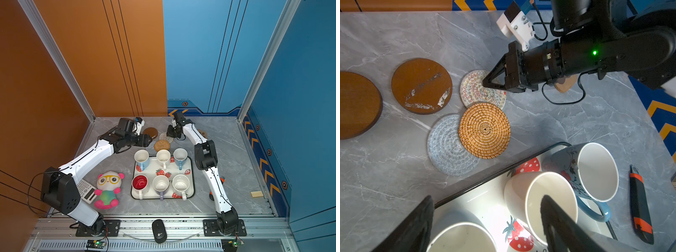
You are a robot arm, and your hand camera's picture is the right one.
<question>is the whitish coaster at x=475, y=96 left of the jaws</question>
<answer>Yes</answer>
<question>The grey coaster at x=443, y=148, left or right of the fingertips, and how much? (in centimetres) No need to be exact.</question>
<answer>Close to 8 centimetres left.</answer>
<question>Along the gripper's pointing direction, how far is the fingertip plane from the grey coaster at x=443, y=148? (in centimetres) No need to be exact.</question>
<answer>Approx. 16 centimetres.</answer>
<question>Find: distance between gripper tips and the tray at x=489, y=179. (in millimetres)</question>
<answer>That's about 171 millimetres.</answer>
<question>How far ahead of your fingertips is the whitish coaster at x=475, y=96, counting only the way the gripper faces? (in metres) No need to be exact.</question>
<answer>Close to 0.24 metres.</answer>
